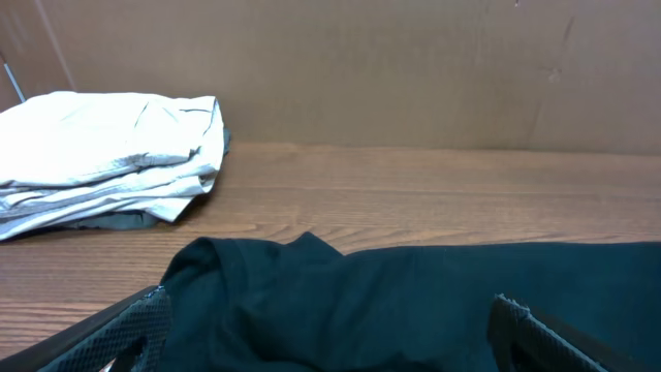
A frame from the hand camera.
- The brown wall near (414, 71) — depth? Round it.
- 55cm
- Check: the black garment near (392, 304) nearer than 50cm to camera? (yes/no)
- yes
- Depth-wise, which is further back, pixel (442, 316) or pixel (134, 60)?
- pixel (134, 60)
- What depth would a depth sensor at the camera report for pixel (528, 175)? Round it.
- 54cm
